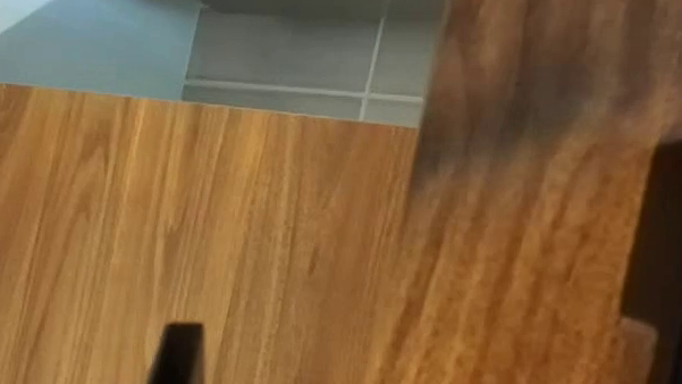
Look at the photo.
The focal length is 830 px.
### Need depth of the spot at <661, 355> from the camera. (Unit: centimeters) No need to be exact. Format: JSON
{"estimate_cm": 15}

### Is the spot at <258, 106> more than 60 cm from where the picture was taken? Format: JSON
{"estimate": true}

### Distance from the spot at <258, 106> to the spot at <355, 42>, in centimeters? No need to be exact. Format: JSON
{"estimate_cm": 15}

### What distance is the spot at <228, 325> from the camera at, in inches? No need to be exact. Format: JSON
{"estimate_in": 22}

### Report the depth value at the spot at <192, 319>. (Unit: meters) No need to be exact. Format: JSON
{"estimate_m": 0.59}

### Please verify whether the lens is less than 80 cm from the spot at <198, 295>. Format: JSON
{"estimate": true}

